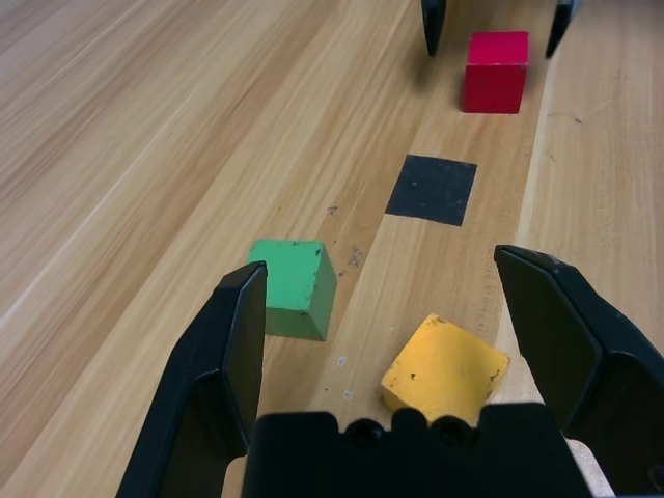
1. Tell me: the surface at [467, 156] or the surface at [25, 412], which is nearer the camera?
surface at [25, 412]
2. Checking: how far is the surface at [5, 431] from my camera right now (mm)? Digits only.
226
3. The surface at [431, 317] and the surface at [159, 200]: which of them is farther from the lens?
surface at [159, 200]
4. Estimate the real-world distance between the surface at [431, 317] and the surface at [244, 150]. [mm] Digits only.
218
5. Pick the nearer of the surface at [244, 150] and the surface at [336, 20].
surface at [244, 150]
